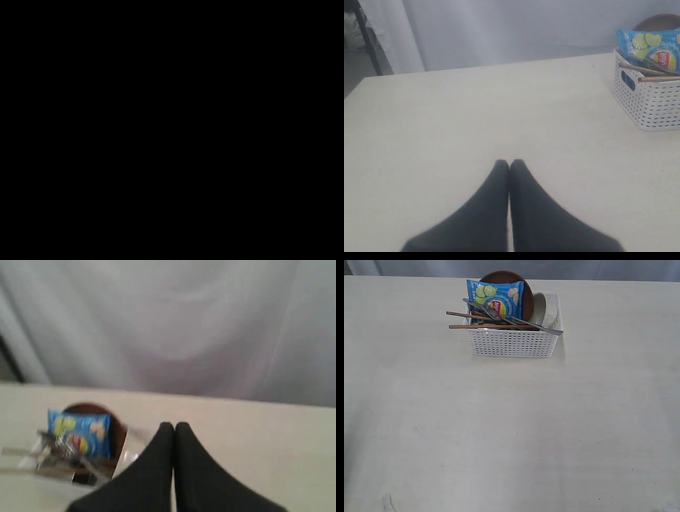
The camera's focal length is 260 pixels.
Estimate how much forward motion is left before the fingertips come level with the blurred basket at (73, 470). roughly 278 millimeters
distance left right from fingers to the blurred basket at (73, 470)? left by 167 millimeters
